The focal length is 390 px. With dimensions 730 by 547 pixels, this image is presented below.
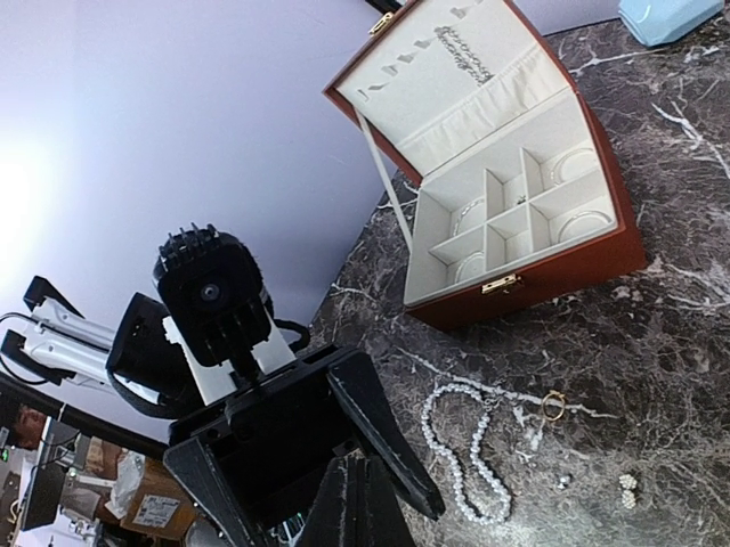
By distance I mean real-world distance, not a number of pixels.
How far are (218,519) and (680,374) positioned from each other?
0.922 feet

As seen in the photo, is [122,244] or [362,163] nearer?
[122,244]

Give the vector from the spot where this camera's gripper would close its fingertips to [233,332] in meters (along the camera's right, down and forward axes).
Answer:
(-0.048, -0.029, 0.055)

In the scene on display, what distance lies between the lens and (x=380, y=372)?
473 millimetres

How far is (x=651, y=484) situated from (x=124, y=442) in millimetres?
819

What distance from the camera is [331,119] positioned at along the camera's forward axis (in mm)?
688

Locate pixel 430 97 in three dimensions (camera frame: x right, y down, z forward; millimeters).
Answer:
(85, -197, 400)

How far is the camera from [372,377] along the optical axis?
6.30 inches

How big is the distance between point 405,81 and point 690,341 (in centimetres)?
37.2

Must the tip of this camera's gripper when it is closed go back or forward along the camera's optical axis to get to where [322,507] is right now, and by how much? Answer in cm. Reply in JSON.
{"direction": "back", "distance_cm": 2.5}

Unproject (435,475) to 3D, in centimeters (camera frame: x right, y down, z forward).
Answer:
(7.6, 19.0, 33.0)

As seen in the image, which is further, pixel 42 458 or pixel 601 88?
pixel 42 458

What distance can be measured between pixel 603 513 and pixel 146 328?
0.32m

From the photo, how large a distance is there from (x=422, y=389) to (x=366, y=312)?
18.4cm

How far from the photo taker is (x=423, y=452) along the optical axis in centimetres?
35.6

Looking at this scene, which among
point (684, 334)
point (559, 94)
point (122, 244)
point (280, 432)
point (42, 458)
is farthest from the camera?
point (42, 458)

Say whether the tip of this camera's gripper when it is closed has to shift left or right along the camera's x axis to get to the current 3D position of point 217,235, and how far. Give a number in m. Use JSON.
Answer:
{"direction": "left", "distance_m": 0.050}

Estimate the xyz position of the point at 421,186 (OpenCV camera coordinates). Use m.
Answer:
(0.083, -0.109, 0.471)

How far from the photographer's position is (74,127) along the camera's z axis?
1.680ft

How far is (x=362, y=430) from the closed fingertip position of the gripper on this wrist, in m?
0.05

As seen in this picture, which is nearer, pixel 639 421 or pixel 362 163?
pixel 639 421

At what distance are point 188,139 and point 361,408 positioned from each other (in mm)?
606

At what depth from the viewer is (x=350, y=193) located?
28.84 inches

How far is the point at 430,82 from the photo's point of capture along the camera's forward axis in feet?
1.27

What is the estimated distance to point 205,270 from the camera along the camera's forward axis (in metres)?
0.13

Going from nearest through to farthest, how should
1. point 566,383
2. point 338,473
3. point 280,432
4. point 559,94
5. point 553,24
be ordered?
point 338,473 → point 280,432 → point 566,383 → point 559,94 → point 553,24

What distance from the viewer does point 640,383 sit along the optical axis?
8.56 inches
